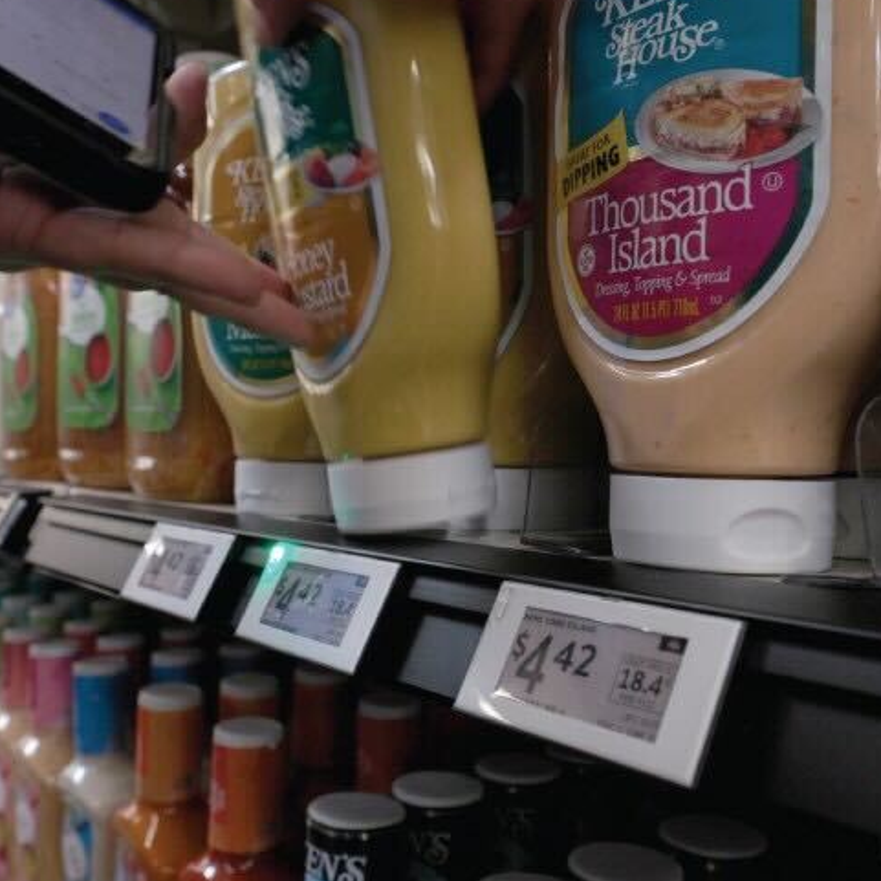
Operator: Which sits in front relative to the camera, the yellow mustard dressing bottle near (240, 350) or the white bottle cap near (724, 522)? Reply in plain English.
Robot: That would be the white bottle cap.
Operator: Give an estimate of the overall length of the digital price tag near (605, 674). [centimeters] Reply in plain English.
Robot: Maybe 6.1 centimeters.
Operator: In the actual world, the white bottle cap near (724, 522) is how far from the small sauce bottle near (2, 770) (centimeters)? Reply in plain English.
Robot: That's roughly 51.5 centimeters.
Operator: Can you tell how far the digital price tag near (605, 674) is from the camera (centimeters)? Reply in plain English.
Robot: Approximately 29.4 centimeters.
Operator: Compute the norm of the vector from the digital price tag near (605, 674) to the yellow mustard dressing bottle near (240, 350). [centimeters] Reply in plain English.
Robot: It's about 25.0 centimeters.
